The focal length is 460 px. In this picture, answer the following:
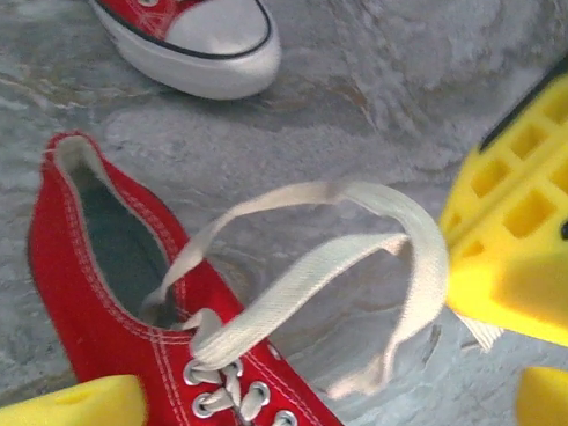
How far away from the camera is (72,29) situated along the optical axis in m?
0.297

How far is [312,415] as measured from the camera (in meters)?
0.179

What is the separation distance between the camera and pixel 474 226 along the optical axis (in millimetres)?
104

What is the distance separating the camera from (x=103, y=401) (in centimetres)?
8.2

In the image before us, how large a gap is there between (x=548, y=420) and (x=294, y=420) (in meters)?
0.116

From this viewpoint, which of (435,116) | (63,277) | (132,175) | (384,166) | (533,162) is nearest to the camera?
(533,162)

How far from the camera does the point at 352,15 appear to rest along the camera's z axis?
347 mm

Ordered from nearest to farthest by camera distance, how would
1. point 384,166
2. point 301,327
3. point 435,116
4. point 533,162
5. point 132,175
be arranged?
point 533,162 < point 301,327 < point 132,175 < point 384,166 < point 435,116

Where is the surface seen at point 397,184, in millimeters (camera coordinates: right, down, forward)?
(73, -18, 287)

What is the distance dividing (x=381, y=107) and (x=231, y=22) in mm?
114

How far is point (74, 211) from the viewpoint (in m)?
0.183

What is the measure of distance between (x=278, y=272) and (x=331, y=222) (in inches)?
1.77

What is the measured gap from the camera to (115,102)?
279 millimetres

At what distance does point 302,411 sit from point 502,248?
0.382 ft

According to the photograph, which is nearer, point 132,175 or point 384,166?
point 132,175

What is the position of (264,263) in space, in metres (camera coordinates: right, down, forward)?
(-0.010, 0.028, 0.250)

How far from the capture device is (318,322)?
0.241 m

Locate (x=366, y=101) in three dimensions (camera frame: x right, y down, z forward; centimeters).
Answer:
(5.7, -7.7, 31.3)

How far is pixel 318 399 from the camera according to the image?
0.187 meters

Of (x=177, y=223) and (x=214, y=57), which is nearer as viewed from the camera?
(x=177, y=223)

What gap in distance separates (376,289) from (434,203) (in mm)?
74

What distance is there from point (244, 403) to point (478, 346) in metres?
0.144

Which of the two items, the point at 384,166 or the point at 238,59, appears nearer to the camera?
the point at 238,59
